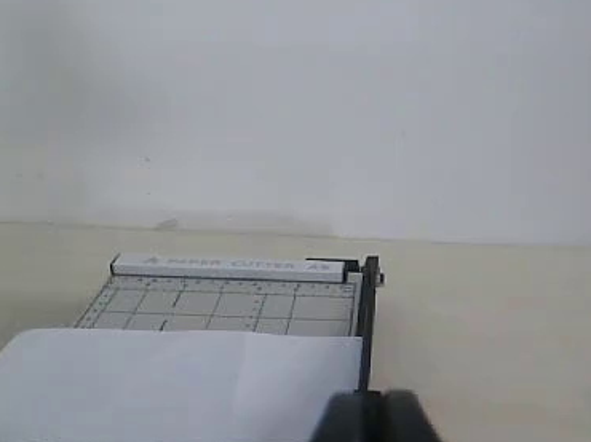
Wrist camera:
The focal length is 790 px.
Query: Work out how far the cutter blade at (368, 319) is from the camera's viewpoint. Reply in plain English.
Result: Maybe 50.3 cm.
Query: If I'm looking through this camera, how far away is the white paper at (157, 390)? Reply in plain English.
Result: Depth: 44.1 cm.
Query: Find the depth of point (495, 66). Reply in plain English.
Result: Maybe 61.7 cm.
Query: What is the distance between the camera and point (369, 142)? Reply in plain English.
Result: 66.4 cm or so.
